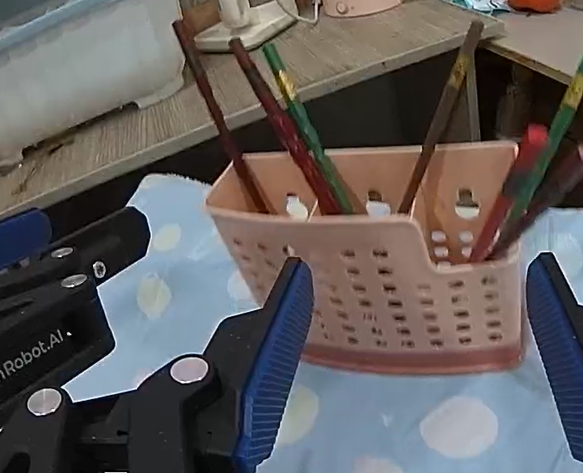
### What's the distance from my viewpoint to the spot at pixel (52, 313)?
11.7 centimeters

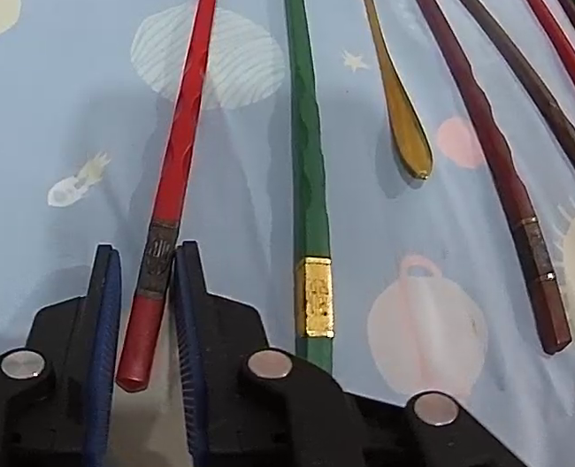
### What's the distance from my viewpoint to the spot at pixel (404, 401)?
12.8 centimeters

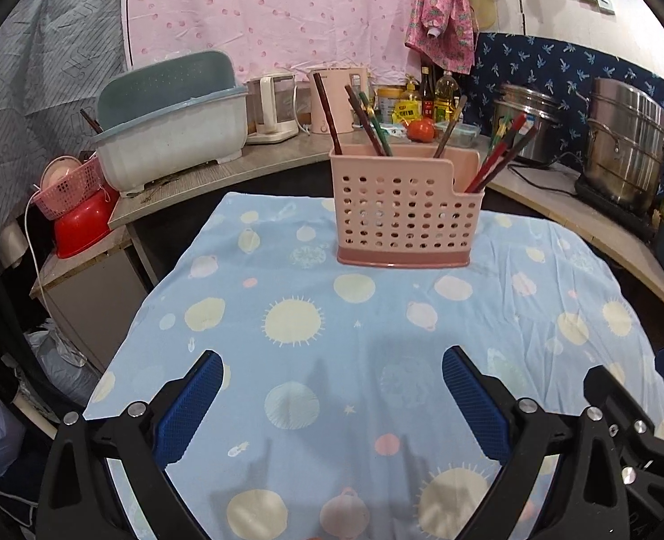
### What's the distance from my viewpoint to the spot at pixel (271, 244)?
40.5 centimeters

